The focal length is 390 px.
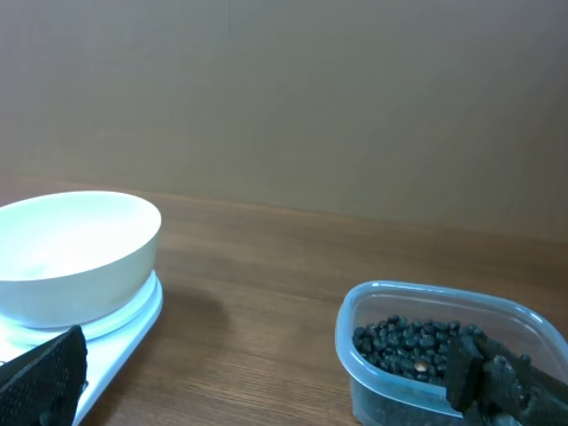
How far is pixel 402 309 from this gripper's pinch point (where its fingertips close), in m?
0.26

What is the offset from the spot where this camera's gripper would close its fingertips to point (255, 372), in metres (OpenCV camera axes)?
(-0.022, 0.103, 0.236)

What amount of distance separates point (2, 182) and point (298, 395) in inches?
26.82

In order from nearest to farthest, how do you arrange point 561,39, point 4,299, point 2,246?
point 4,299 < point 2,246 < point 561,39

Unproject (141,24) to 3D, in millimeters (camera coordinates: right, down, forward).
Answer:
(-216, -286, 571)

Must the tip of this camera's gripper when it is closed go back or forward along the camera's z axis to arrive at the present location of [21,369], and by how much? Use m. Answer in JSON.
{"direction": "back", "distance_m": 0.025}

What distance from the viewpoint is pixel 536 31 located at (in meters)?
0.48

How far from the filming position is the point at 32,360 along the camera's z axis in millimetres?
74

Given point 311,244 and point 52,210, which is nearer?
point 52,210

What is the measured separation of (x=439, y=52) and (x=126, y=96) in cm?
48.0

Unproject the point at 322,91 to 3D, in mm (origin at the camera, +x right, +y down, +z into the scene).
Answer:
(56, -177, 560)

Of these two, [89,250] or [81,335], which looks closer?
[81,335]

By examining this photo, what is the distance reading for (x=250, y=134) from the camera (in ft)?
1.99

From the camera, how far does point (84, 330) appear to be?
1.014 feet

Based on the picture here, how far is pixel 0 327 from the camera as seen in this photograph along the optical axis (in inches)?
12.25

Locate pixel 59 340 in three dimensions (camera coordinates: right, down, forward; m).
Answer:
(-0.050, 0.028, 0.083)

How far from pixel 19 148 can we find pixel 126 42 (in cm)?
31.9

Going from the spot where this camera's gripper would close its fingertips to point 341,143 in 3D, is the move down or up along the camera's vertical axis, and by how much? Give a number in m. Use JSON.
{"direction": "up", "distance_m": 0.140}

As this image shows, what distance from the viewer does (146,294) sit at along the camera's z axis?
1.172ft

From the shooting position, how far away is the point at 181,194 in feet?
2.21

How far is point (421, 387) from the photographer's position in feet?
0.77

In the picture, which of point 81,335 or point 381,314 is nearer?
point 81,335

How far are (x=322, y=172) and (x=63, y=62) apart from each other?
46.5 cm

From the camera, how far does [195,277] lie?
45.2 cm

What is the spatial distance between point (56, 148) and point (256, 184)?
0.38 metres

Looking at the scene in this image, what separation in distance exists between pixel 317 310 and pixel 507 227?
360 mm

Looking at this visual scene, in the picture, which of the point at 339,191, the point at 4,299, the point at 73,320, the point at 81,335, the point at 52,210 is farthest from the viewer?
the point at 339,191
